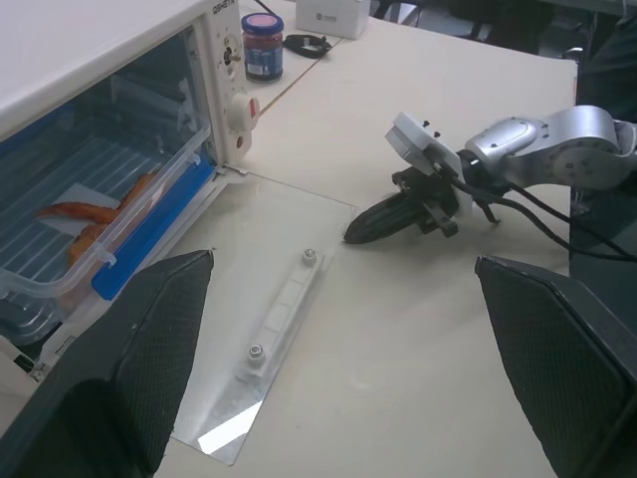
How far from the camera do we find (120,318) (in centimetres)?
6.6

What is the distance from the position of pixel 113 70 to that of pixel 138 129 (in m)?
0.196

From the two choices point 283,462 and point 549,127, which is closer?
point 283,462

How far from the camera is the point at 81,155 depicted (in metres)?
0.383

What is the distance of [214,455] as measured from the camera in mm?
250

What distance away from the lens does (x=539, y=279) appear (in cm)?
7.7

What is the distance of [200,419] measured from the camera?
0.867ft

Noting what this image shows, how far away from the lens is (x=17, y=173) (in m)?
0.349

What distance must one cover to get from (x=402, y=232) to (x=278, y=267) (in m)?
0.125

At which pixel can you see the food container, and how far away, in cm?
(110,230), 28.2 cm

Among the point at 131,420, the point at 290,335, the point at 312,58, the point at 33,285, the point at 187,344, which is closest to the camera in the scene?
the point at 131,420

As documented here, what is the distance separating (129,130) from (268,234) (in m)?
0.185

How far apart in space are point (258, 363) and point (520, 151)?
0.277 metres

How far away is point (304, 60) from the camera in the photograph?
611 millimetres

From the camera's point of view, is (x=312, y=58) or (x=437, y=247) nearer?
(x=437, y=247)

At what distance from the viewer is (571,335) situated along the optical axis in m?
0.066

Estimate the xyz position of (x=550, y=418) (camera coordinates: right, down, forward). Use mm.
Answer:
(43, 33, 72)

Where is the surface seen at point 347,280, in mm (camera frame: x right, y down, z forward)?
(26, 35, 344)
